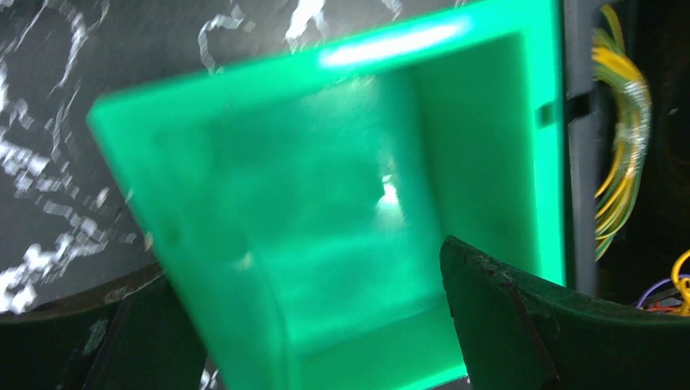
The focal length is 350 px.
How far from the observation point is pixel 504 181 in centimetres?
12.9

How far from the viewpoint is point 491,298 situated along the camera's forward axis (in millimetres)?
99

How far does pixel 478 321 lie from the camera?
0.108 m

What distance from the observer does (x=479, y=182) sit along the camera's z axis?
145 mm

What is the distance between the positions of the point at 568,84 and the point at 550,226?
0.046 metres

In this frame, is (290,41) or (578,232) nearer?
(578,232)

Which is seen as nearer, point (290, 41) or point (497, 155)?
point (497, 155)

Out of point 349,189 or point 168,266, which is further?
point 349,189

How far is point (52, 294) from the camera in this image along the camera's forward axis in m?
0.171

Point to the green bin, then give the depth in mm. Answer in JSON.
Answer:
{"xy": [325, 244], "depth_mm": 185}

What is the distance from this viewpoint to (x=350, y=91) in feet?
0.532

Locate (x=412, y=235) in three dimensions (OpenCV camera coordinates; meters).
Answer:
(0.040, 0.020, 0.193)

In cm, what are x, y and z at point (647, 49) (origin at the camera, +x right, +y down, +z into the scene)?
(15.7, -7.6, 17.7)

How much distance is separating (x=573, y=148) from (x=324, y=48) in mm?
84

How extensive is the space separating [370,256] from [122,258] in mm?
125

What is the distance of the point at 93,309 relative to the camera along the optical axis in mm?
69

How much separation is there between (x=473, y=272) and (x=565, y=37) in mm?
77

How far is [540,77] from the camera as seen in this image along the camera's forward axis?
101 mm
